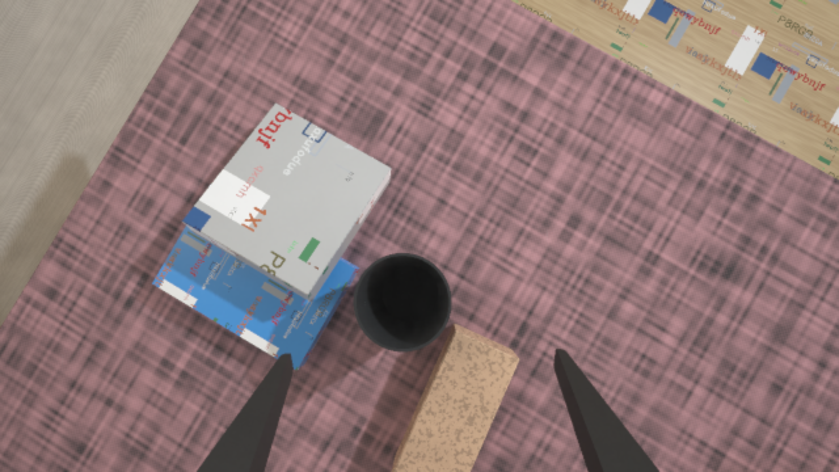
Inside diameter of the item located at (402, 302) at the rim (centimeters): 4
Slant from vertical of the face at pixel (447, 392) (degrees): 90
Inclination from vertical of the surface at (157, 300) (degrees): 90
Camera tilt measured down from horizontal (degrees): 86
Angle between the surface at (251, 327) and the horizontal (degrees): 0
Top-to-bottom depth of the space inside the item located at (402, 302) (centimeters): 6
